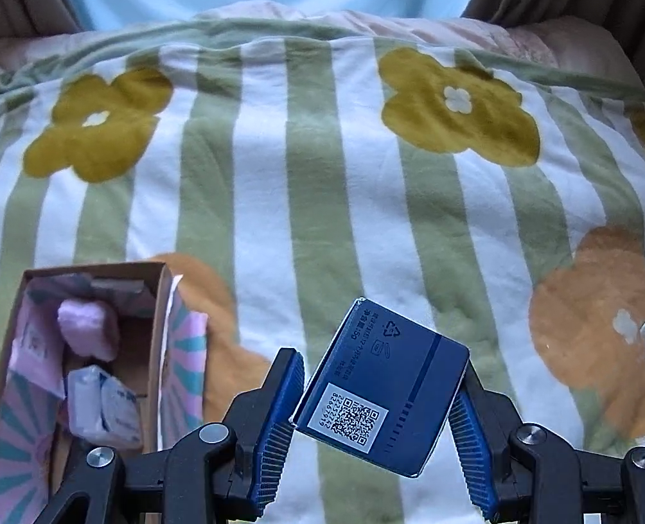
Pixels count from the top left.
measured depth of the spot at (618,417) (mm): 322
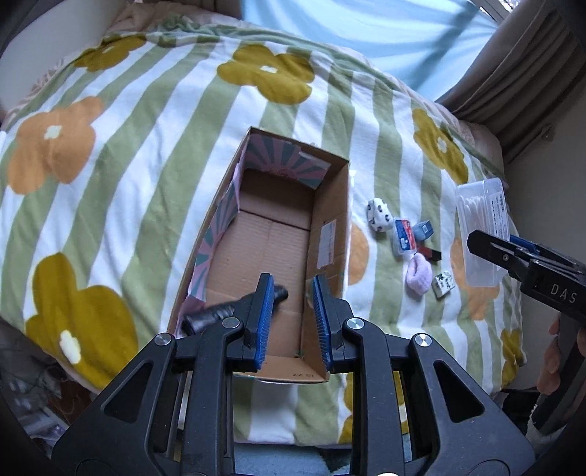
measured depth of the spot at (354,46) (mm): 745
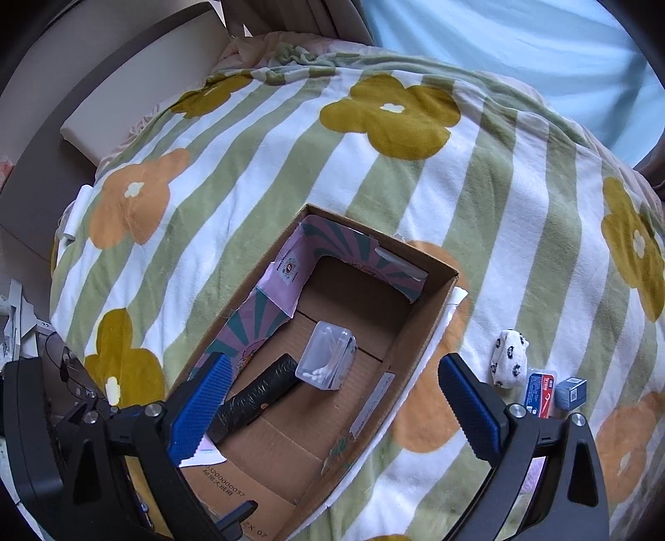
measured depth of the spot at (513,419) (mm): 60
